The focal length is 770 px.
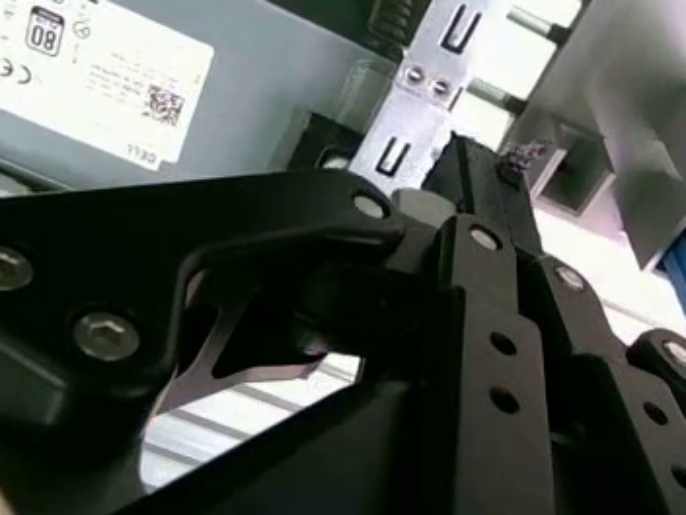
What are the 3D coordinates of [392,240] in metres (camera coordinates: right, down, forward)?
(0.007, -0.002, 0.113)

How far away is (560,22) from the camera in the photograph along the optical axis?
340 mm

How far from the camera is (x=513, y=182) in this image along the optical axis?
149mm

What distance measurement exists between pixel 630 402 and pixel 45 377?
0.213 feet

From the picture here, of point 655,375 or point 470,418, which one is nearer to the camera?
point 470,418

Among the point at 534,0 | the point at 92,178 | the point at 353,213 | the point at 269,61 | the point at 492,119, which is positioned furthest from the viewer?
the point at 492,119

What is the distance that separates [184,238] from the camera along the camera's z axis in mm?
92

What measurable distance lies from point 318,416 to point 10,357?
0.03 metres

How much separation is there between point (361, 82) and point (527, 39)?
6.85 inches

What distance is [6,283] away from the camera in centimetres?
7.7

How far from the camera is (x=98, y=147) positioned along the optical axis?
0.22 meters

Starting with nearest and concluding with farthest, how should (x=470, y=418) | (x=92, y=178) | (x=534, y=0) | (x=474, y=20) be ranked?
1. (x=470, y=418)
2. (x=474, y=20)
3. (x=92, y=178)
4. (x=534, y=0)

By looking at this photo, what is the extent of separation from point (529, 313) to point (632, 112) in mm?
270

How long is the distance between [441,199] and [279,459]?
71 millimetres

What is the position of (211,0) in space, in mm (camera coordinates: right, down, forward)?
(-33, -65, 196)

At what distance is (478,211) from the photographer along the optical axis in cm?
13.5

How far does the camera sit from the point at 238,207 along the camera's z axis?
102mm

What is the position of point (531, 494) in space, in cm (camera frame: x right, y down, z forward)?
(1.8, 2.2, 7.1)

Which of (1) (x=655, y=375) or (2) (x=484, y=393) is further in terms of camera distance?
(1) (x=655, y=375)

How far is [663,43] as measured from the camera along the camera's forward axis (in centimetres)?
33.4

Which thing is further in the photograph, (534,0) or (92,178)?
(534,0)

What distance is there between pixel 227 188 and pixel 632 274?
353 millimetres

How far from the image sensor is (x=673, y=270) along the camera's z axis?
0.34 meters
